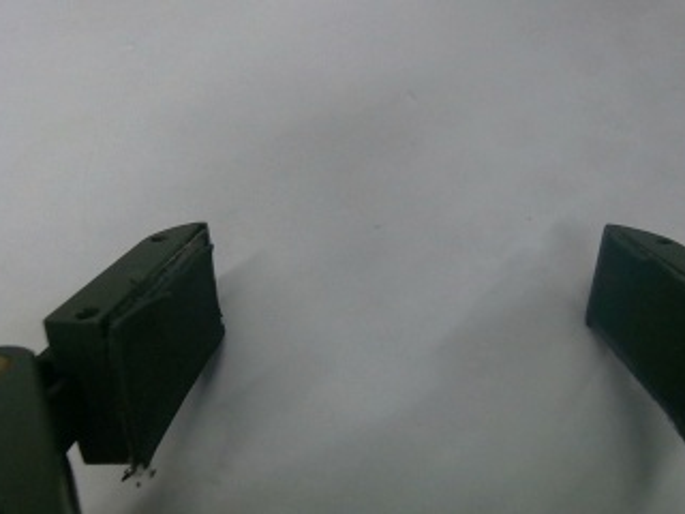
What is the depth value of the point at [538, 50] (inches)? 5.2
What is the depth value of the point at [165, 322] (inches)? 3.0
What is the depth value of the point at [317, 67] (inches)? 5.3
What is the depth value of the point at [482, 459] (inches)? 3.5
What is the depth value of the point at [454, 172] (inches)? 4.6
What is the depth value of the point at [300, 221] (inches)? 4.5
